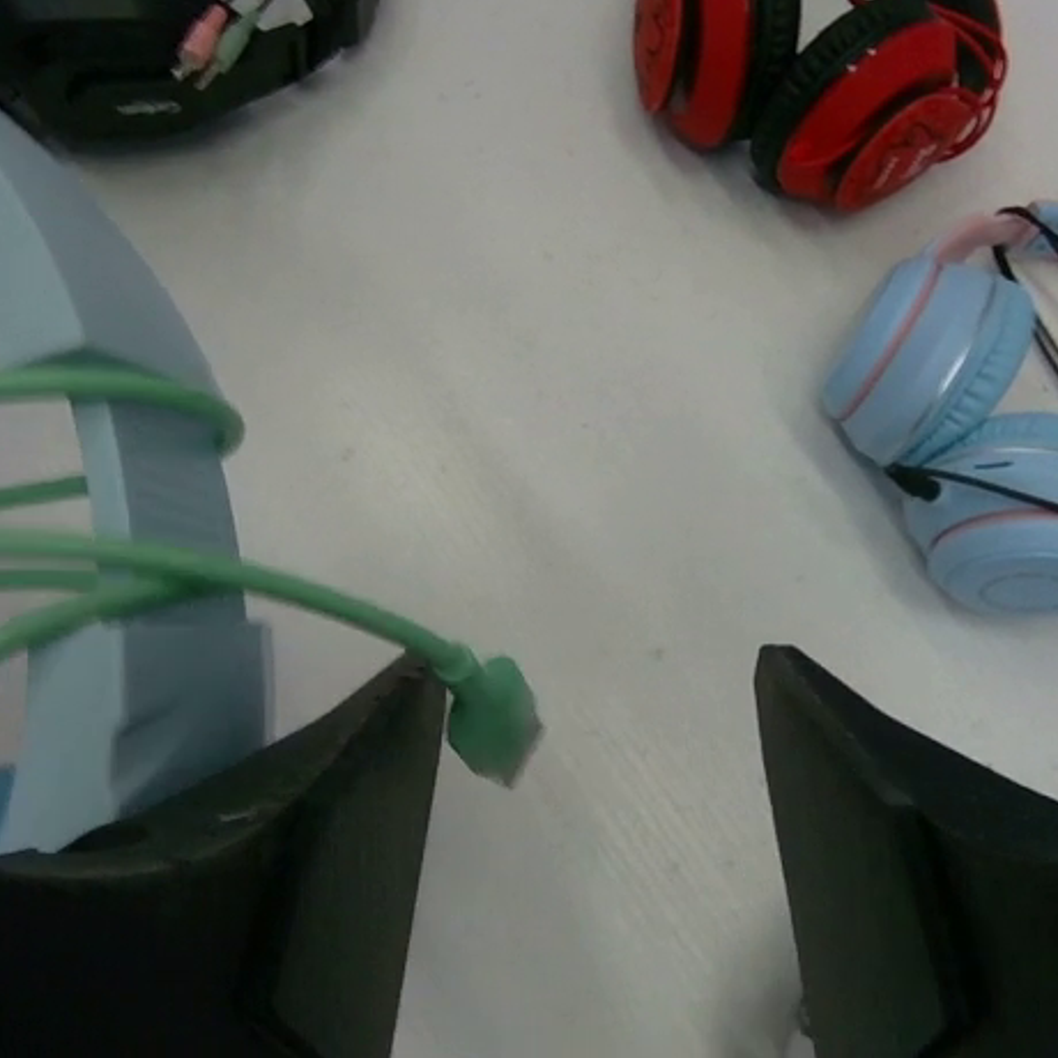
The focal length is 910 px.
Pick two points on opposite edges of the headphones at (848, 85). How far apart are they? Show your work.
True size ≈ 15.6 cm
Endpoints: (638, 85), (1001, 85)
Size in pixels = 1001 - 638 = 363 px
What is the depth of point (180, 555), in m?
0.094
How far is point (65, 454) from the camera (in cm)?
34.1
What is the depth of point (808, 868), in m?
0.110
